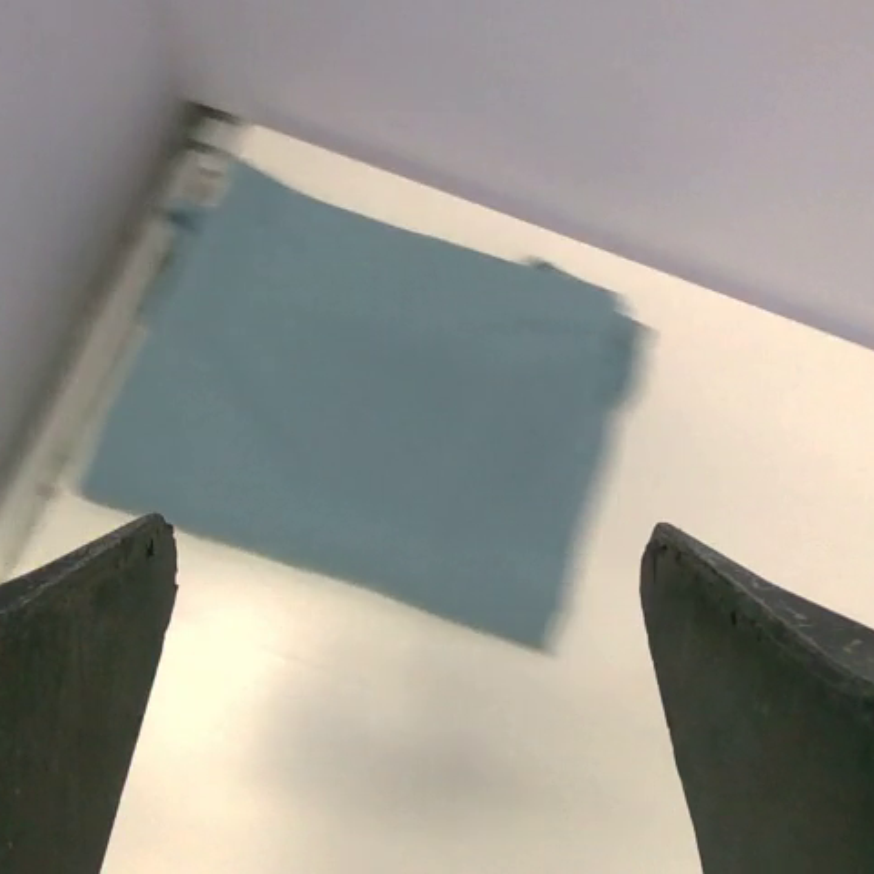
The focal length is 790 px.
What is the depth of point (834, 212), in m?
0.454
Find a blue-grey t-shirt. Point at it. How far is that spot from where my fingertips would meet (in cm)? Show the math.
Where the fingertips would meet: at (407, 534), depth ≈ 14.9 cm
Blue-grey t-shirt: at (374, 426), depth ≈ 47.5 cm
Forward = object depth − fingertip depth = 47.5 − 14.9 = 32.6 cm
Right of the fingertips ≈ -3.4 cm
Down from the fingertips ≈ -2.6 cm
Total distance = √(forward² + right² + down²) = √(32.6² + (-3.4)² + (-2.6)²) = 32.9 cm
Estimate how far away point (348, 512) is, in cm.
45.6
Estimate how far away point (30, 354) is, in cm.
43.7
